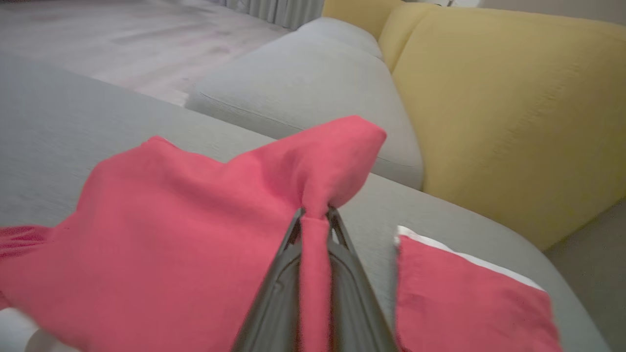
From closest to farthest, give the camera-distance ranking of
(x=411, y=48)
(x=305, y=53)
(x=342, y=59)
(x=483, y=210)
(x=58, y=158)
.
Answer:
(x=58, y=158) < (x=483, y=210) < (x=305, y=53) < (x=342, y=59) < (x=411, y=48)

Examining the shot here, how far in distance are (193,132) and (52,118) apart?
0.465 feet

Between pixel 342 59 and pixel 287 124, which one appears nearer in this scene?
pixel 287 124

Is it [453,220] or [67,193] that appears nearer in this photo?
[67,193]

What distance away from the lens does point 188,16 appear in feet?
7.001

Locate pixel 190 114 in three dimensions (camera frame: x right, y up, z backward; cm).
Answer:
(-17.6, 11.6, -34.2)

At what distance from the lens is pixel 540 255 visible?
37.6 cm

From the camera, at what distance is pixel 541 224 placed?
0.473 meters

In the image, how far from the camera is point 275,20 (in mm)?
3018

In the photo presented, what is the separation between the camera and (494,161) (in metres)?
0.432

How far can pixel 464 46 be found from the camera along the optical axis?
0.623m

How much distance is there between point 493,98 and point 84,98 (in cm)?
65.0

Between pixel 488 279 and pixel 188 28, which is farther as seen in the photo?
pixel 188 28

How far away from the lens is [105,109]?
0.289m

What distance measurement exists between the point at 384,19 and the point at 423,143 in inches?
83.11

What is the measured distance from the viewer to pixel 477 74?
51.7 cm

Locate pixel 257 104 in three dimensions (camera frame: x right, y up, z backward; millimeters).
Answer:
(-113, 186, -492)

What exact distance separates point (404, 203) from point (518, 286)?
0.506 feet

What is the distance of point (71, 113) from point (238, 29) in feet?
8.454

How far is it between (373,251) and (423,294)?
0.061 m

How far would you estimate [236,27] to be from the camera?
2333 mm

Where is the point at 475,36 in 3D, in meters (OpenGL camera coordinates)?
(0.409, 0.402, -0.592)

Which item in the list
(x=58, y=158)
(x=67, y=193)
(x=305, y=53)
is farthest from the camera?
(x=305, y=53)
